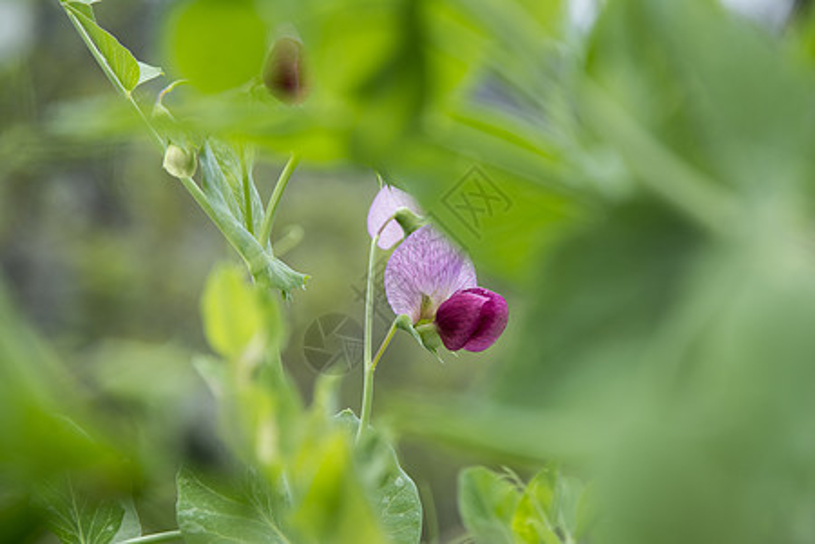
At what distance from the camera does the surface at column 663, row 218 appear?
Options: 30.4 cm | 18.3 cm
18.3 cm
In this photo, does the flower stalk located at column 368, row 343 lie less than 51 cm from the point the shot was taken from?
Options: No | Yes
Yes
Find the distance between the green leaf located at column 239, row 231 and the camera.
Options: 29.3 cm | 13.7 cm
29.3 cm
